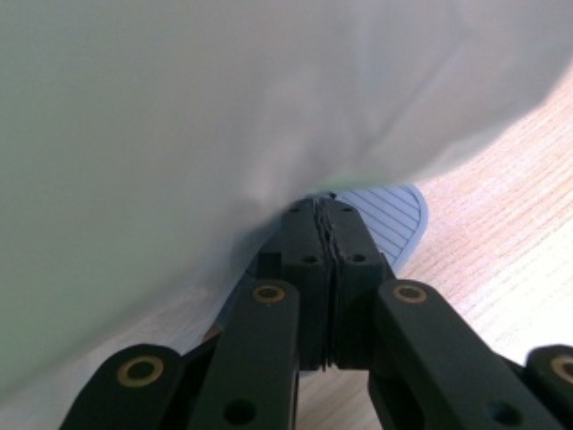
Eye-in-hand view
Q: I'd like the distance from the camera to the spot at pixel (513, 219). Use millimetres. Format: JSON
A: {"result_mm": 118}
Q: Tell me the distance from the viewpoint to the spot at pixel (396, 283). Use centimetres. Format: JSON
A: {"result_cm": 7.3}
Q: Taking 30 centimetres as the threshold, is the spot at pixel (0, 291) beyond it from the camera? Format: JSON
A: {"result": false}
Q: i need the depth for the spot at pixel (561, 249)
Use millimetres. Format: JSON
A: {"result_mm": 112}
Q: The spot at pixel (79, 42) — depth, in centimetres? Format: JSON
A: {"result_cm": 12.7}
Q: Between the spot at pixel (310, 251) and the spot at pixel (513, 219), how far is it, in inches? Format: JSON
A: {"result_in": 2.9}
